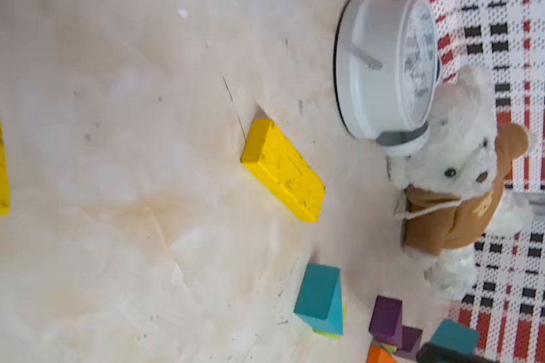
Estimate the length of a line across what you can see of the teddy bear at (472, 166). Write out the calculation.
Real size ≈ 19.1 cm
Edge pixels: (403, 245), (511, 123)
Size in pixels = √((511 - 403)² + (245 - 123)²) = 163 px
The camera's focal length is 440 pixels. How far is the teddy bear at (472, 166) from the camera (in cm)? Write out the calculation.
Depth = focal length × real size / size in pixels = 440 × 19.1 / 163 = 51.6 cm
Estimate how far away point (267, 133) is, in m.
0.27
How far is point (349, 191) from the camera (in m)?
0.41
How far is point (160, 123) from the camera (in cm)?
21.9
